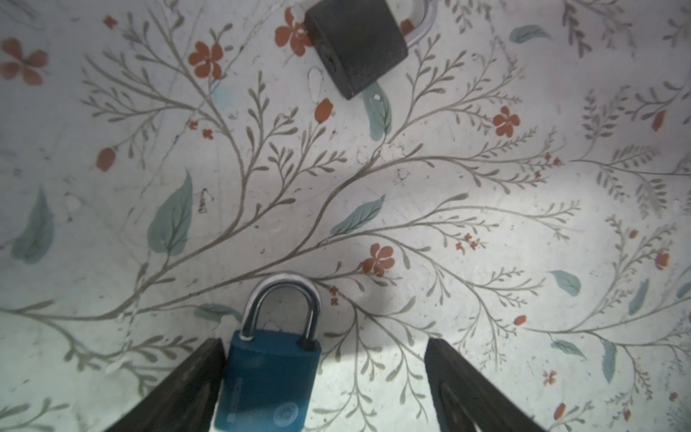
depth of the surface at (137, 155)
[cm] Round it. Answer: I'd say 9cm.
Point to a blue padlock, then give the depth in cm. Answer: (267, 377), 9cm
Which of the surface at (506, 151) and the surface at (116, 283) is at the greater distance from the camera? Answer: The surface at (506, 151) is farther.
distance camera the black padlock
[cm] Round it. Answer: 9cm from the camera.
